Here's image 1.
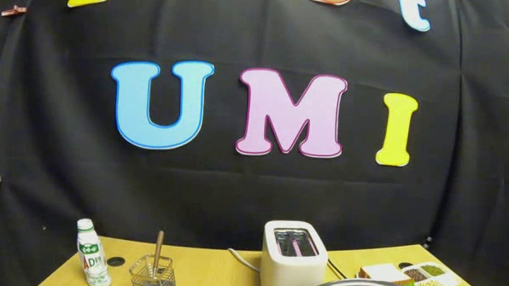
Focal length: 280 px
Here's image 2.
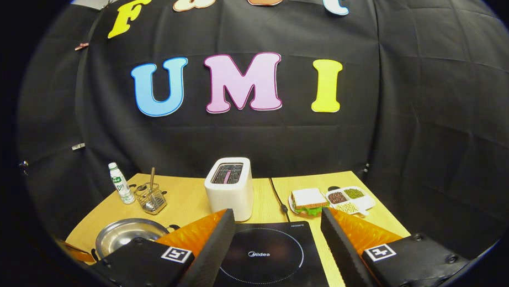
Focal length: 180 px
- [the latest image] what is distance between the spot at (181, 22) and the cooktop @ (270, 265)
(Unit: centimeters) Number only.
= 114.1
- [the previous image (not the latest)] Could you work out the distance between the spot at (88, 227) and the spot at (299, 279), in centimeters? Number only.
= 47.5
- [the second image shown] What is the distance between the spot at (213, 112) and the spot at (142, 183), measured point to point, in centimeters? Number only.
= 55.5
